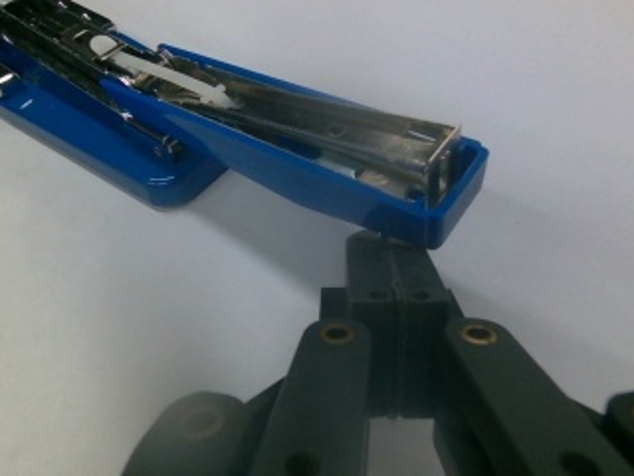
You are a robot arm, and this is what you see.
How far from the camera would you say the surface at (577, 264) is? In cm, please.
12.3 centimeters
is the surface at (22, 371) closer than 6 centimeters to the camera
no
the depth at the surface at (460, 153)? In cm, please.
8.2 centimeters
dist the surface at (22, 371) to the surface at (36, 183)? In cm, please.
6.9 centimeters
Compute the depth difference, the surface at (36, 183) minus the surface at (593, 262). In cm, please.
3.1 centimeters
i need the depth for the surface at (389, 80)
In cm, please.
17.7 centimeters
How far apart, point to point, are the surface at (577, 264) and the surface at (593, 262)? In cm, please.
0.5 centimeters
